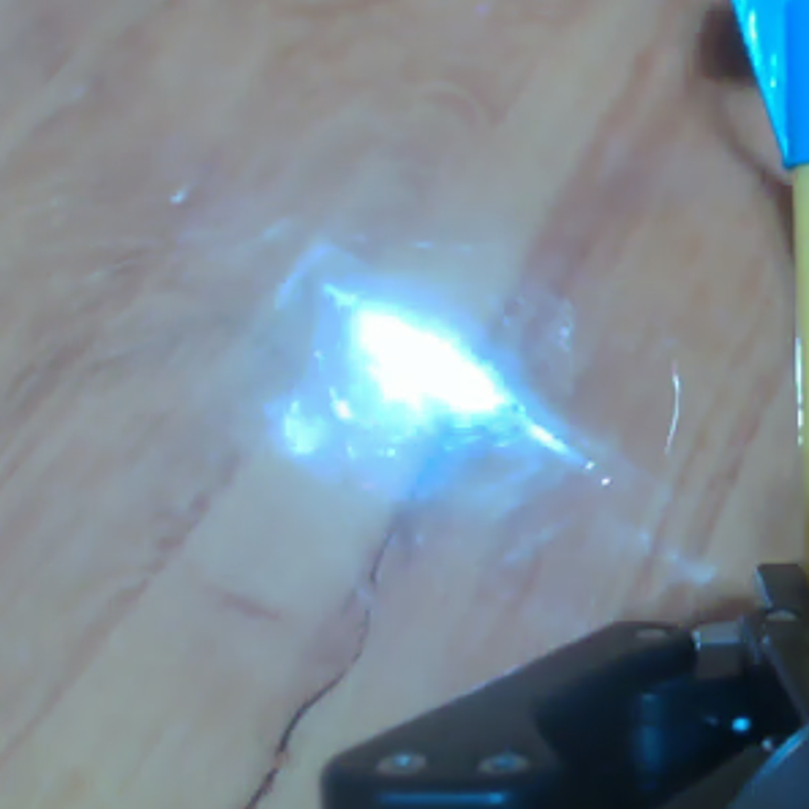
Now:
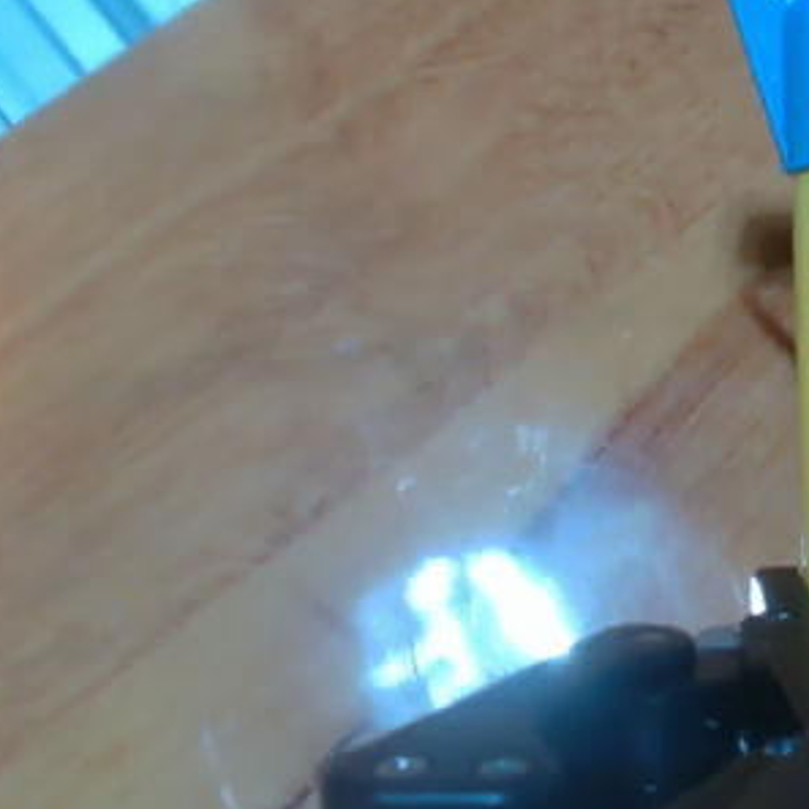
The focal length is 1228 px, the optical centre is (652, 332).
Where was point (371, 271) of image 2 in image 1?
[177, 238]
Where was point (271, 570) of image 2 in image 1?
[169, 574]
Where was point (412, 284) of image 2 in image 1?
[226, 243]
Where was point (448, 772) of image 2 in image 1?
on the gripper
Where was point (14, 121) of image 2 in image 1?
out of view
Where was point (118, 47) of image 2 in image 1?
out of view
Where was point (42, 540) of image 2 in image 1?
out of view
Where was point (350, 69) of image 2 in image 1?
[79, 7]
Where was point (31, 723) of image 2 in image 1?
out of view
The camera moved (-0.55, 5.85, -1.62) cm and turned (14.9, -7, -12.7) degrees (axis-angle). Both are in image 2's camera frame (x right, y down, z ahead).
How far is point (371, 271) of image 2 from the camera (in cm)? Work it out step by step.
In image 1: (177, 238)
Lens distortion: small
With the camera's turn undone = (177, 238) rotated by (-14.9, 7, 12.7) degrees = (337, 472)
Shift in y = 472 − 271 = 201 px
Pixels from centre = 472 − 332 = 140 px
Depth = (focal length × move down − pixels from centre × move ahead) / shift = (1228 × 5.85 − 140 × (-1.62)) / 201 = (7183.8 − (-226.8)) / 201 = 7410.6 / 201 = 36.9 cm
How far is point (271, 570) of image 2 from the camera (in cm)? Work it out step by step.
In image 1: (169, 574)
Lens distortion: small
With the camera's turn undone = (169, 574) rotated by (-14.9, 7, 12.7) degrees = (227, 806)
Shift in y = 806 − 570 = 236 px
Pixels from centre = 806 − 332 = 474 px
Depth = (focal length × move down − pixels from centre × move ahead) / shift = (1228 × 5.85 − 474 × (-1.62)) / 236 = (7183.8 − (-767.88)) / 236 = 7951.68 / 236 = 33.7 cm
